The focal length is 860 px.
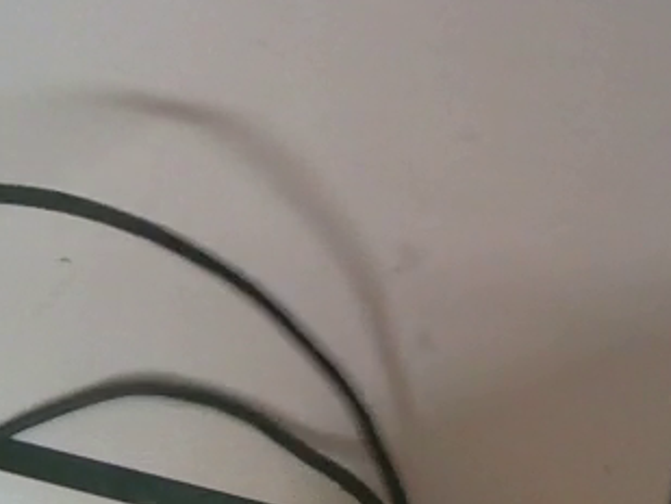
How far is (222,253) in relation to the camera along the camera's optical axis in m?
0.10

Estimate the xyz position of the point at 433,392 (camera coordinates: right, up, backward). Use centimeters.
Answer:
(1.1, -1.6, -9.5)

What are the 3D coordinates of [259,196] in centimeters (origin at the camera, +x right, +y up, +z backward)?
(-0.9, 0.6, -10.1)

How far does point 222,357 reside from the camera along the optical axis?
100 millimetres

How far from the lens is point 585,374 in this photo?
92mm

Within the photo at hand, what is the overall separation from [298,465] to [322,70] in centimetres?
4.6

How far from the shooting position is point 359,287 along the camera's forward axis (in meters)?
0.10

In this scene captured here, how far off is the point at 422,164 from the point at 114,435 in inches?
1.88

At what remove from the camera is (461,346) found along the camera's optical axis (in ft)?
0.31

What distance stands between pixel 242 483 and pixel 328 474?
0.01 meters

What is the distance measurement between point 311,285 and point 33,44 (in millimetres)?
46

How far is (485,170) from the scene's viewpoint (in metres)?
0.10

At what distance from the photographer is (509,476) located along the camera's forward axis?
0.302 feet

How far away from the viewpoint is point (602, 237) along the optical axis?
93 mm

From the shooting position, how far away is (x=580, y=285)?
0.304ft

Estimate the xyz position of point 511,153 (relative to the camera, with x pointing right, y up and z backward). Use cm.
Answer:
(2.0, 1.1, -9.6)

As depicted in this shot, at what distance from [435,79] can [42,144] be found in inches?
1.90

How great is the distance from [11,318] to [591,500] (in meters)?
0.07
